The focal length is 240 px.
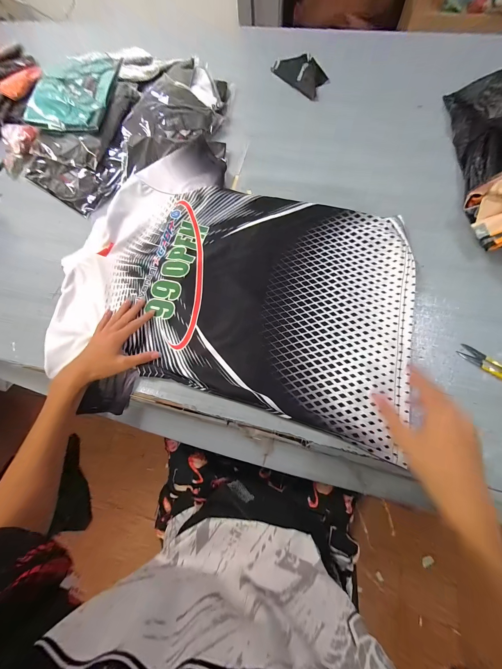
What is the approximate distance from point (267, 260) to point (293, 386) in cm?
26.0

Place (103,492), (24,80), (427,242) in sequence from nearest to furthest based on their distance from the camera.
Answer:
(427,242) → (24,80) → (103,492)

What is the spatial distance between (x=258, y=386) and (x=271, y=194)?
491mm

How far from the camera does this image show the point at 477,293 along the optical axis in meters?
0.432

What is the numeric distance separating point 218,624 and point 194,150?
82.2 centimetres

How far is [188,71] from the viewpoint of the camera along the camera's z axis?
26.31 inches

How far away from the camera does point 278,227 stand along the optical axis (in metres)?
0.516

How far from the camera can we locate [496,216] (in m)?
0.447

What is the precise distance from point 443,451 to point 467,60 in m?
1.203

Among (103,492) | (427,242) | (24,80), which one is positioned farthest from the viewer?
(103,492)

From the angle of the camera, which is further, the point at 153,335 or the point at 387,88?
the point at 387,88

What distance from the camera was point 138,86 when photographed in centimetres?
64.4

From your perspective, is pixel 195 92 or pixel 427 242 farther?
pixel 195 92

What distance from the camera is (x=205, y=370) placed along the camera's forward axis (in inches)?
16.60

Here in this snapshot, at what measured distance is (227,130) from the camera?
0.651 m

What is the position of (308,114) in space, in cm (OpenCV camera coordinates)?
(16.3, -62.5, 67.6)

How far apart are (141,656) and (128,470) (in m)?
1.049

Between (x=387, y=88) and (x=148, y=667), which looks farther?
(x=387, y=88)

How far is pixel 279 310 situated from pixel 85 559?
1.288m

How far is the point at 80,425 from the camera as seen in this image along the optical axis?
3.400 ft

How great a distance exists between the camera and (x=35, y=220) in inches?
29.85

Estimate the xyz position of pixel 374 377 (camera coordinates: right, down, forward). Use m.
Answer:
(0.209, 0.072, 0.402)

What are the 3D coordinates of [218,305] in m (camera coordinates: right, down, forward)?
(-0.064, -0.057, 0.465)
